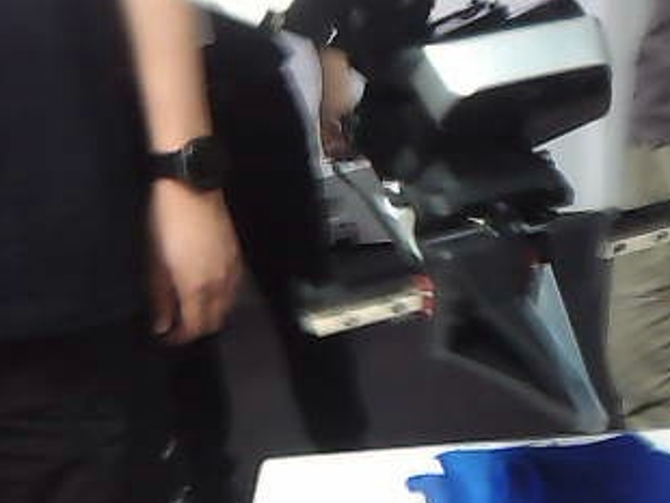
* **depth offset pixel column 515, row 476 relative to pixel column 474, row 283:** 304 millimetres
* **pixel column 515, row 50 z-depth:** 378 millimetres
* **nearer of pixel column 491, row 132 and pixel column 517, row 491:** pixel column 491, row 132
